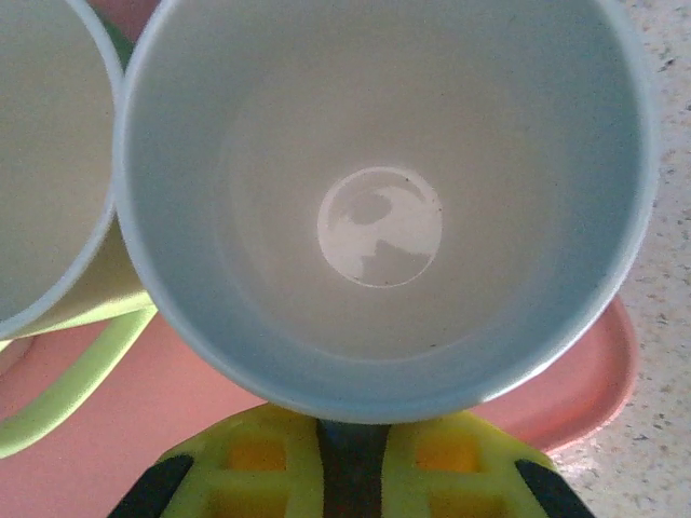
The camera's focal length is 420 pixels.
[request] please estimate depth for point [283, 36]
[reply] I'd say 0.081 meters.
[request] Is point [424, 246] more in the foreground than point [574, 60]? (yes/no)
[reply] no
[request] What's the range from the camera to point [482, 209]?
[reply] Somewhere near 0.103 meters.
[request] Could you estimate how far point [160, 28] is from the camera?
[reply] About 0.064 meters.
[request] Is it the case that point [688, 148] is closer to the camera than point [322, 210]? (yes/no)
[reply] no
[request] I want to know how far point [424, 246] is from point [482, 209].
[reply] Close to 0.026 meters.
